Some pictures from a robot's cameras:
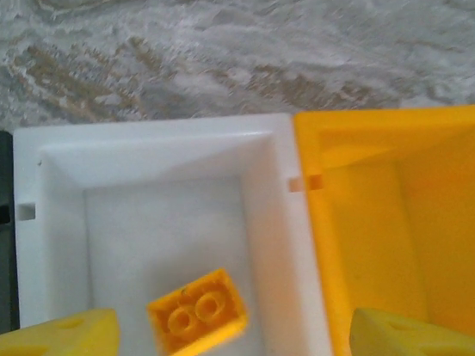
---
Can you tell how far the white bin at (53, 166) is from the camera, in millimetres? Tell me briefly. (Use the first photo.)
About 145 mm from the camera.
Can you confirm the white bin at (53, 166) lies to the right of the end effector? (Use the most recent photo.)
No
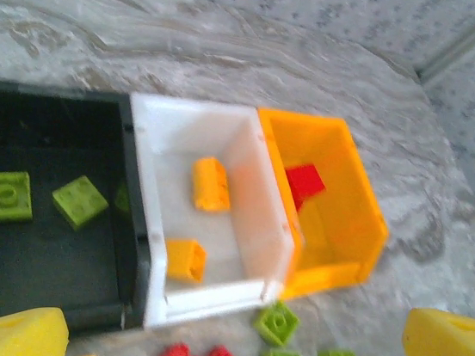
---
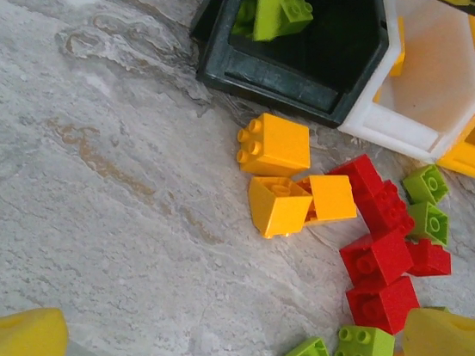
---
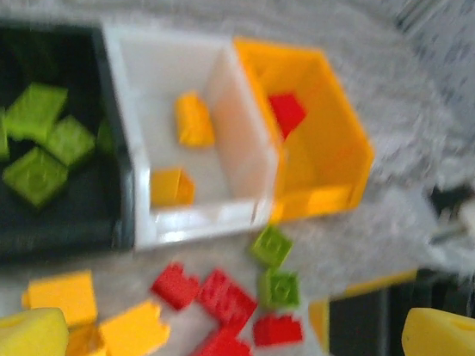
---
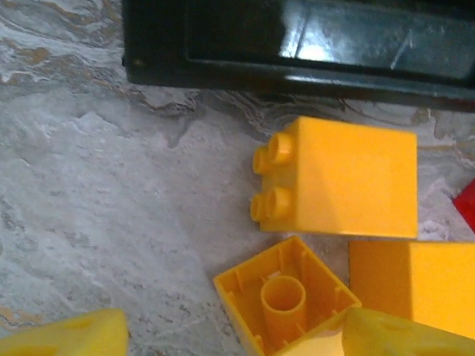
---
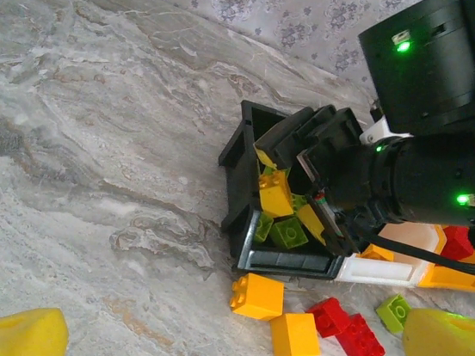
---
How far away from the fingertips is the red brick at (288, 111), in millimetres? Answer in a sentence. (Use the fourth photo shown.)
I'd put it at 279 mm.
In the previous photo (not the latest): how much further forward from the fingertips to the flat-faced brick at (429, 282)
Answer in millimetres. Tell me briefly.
Around 10 mm to go.
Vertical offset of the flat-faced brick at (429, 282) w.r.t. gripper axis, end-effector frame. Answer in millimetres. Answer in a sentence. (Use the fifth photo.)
It's 8 mm up.
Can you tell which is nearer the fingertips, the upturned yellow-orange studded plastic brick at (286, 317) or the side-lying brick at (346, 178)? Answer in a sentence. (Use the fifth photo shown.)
It's the upturned yellow-orange studded plastic brick.
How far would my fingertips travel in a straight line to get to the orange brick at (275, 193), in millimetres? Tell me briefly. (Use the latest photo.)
Roughly 224 mm.
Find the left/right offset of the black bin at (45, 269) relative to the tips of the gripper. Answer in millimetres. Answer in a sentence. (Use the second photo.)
I'd say 149 mm left.
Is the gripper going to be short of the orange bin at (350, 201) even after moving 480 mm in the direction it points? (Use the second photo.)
No
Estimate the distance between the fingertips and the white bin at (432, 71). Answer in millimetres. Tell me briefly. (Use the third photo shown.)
341 mm from the fingertips.
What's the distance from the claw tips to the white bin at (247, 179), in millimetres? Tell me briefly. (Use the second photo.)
243 mm away.
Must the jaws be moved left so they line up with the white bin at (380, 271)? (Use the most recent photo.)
No
